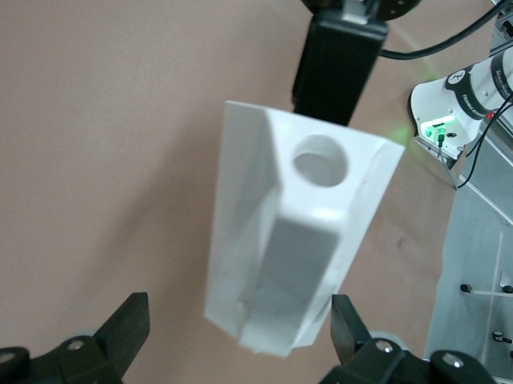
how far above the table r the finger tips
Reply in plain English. I'd estimate 34.3 cm.
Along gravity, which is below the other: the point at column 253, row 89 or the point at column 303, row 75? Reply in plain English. The point at column 253, row 89 is lower.
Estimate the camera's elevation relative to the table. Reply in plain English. It's 50.1 cm up.
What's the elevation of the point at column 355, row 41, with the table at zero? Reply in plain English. It's 39.7 cm up.
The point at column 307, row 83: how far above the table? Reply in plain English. Its height is 37.1 cm.
